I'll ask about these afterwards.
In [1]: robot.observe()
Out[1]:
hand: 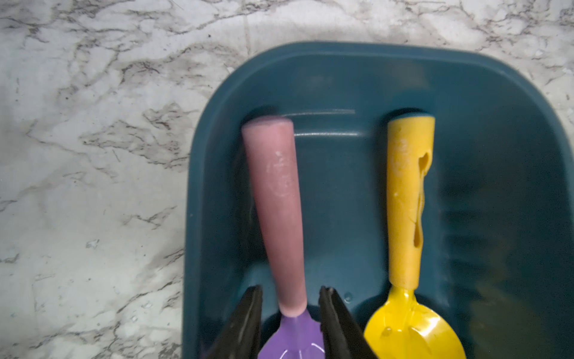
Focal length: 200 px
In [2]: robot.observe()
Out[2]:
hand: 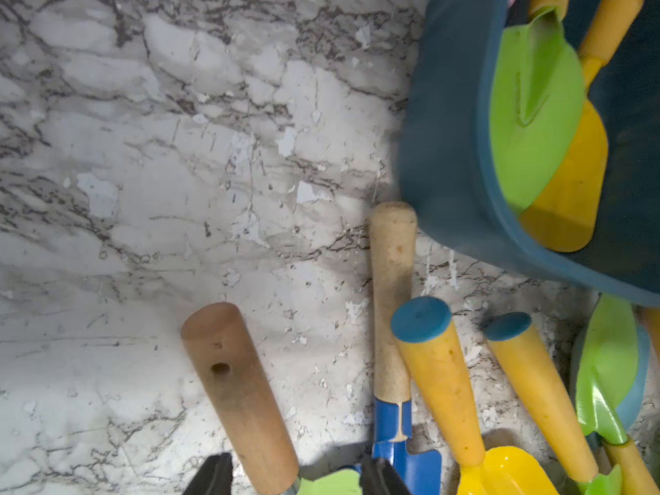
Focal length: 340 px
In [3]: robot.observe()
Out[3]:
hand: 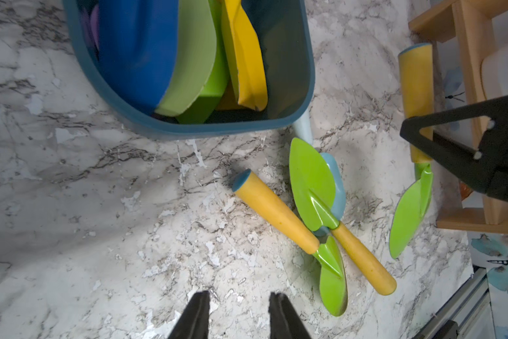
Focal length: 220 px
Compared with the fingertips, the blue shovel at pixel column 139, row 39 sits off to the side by 6 centimeters left.
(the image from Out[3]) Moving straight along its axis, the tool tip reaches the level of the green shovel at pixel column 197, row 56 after 10 centimeters.
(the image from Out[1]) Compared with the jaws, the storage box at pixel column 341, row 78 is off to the right.
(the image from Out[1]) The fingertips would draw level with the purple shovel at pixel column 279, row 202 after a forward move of 2 centimeters.
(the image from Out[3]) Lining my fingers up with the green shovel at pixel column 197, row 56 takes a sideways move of 3 centimeters left.
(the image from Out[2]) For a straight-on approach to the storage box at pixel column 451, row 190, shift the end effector 6 centimeters right and 6 centimeters up.
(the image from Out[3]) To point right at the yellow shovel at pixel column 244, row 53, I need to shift 1 centimeter right and 9 centimeters up.
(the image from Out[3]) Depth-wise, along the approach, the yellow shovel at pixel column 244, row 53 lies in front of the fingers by 16 centimeters.
